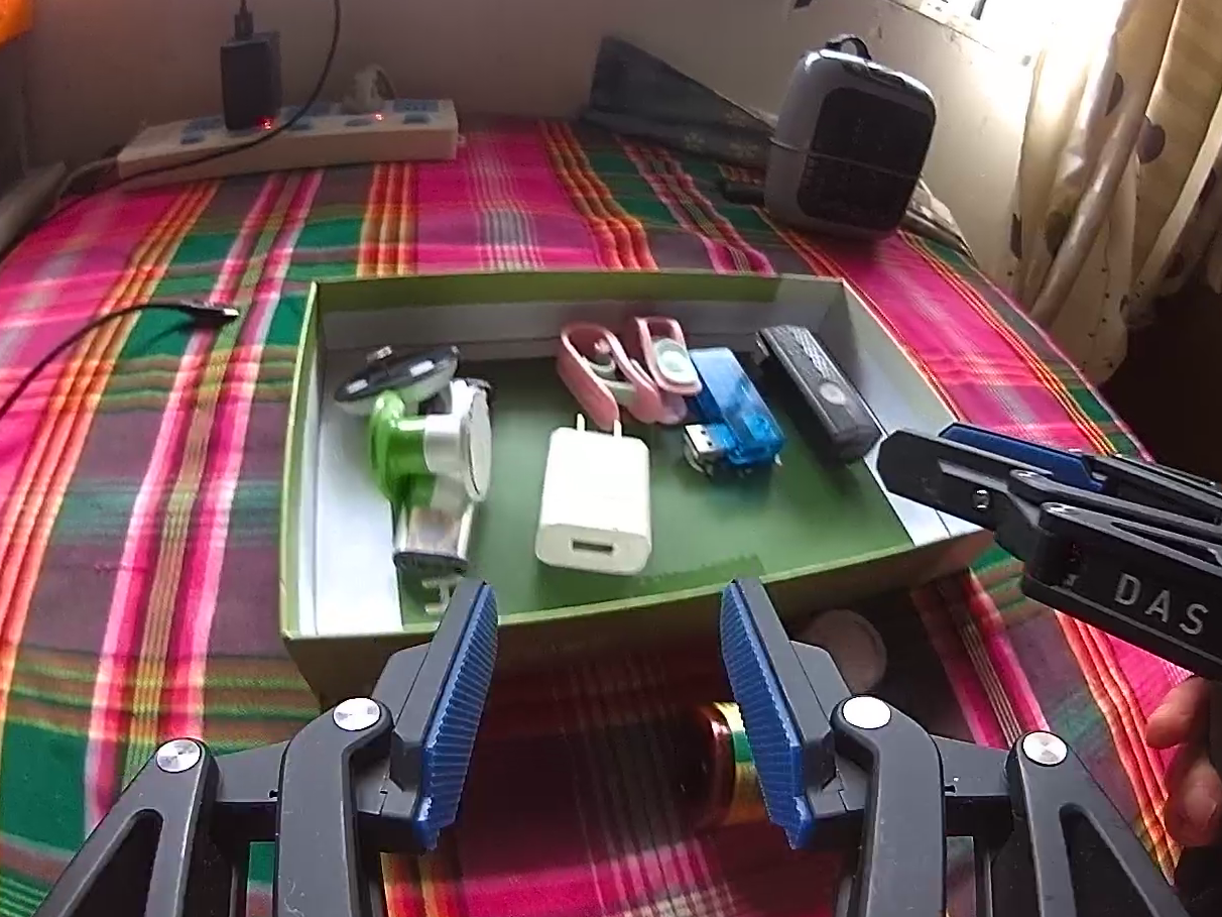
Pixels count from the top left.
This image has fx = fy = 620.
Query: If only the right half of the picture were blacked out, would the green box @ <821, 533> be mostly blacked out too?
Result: yes
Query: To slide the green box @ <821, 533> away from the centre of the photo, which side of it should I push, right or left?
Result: left
